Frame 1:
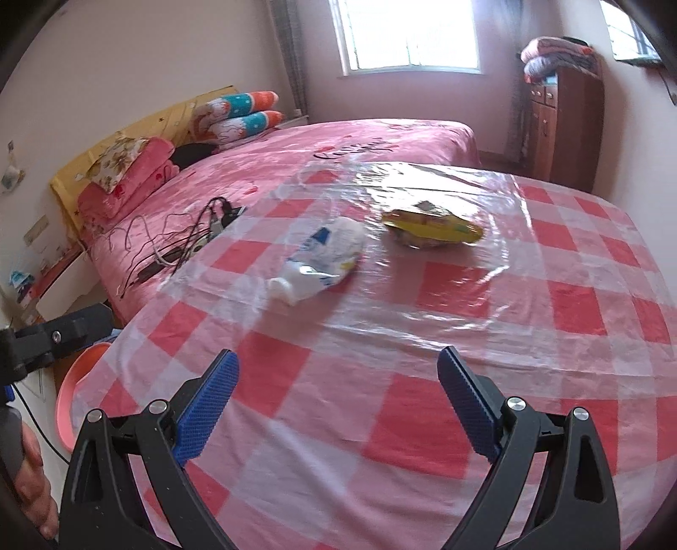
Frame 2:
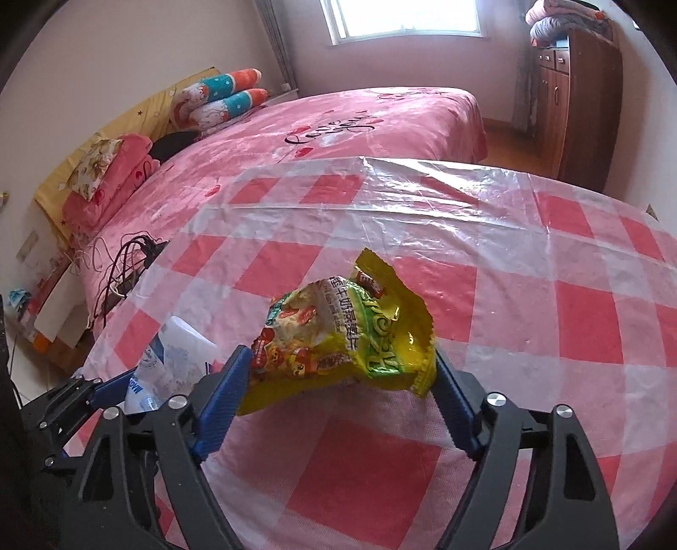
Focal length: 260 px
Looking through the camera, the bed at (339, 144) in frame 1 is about 97.5 cm away.
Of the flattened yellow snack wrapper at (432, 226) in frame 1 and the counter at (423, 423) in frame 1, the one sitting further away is the flattened yellow snack wrapper.
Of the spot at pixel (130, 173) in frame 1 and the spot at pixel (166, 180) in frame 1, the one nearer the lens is the spot at pixel (130, 173) in frame 1.
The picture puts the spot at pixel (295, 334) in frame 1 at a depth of 18.4 cm.
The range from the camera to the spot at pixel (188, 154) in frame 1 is 147.5 cm.
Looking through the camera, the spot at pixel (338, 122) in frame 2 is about 74.0 cm away.
